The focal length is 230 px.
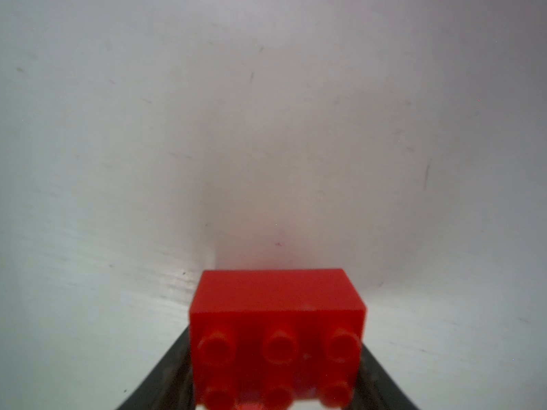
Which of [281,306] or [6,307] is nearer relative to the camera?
[281,306]

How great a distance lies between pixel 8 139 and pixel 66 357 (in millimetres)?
89

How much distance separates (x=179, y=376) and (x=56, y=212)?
7.1cm

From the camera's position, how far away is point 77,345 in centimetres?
9.9

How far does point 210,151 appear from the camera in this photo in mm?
82

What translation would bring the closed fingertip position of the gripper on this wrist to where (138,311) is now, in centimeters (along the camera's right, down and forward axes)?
(-5.6, -0.7, 0.2)

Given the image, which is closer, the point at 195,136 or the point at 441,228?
the point at 195,136

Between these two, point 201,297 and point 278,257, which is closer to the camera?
point 201,297

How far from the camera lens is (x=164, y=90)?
7.5 centimetres

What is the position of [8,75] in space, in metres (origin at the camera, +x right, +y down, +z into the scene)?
(-0.084, -0.038, 0.069)

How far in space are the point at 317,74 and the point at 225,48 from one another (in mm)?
32

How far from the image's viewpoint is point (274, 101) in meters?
0.080

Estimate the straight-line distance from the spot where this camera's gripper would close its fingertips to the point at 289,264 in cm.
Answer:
2.8

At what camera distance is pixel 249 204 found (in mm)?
90

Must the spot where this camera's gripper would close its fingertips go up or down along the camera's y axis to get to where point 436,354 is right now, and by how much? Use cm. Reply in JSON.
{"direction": "down", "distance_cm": 2.2}

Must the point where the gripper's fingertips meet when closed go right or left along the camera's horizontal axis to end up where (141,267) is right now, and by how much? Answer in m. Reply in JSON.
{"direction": "left", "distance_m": 0.051}

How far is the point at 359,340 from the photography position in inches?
2.59

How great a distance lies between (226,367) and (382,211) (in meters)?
0.077

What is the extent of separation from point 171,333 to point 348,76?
12.3 centimetres

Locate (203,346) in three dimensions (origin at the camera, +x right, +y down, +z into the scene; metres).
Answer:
(-0.018, 0.034, 0.059)

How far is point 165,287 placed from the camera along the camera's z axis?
96 mm

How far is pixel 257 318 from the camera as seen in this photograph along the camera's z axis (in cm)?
6.2

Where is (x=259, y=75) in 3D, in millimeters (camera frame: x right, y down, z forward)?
(-5, -41, 77)

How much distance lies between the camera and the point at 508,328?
0.121 metres

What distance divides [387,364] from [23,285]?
16.8cm
